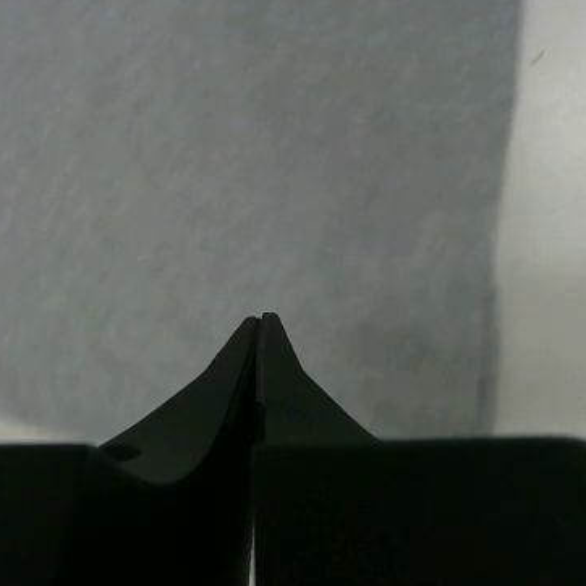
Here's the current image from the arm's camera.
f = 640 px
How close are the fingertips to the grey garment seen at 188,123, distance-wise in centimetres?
About 16.8 centimeters.
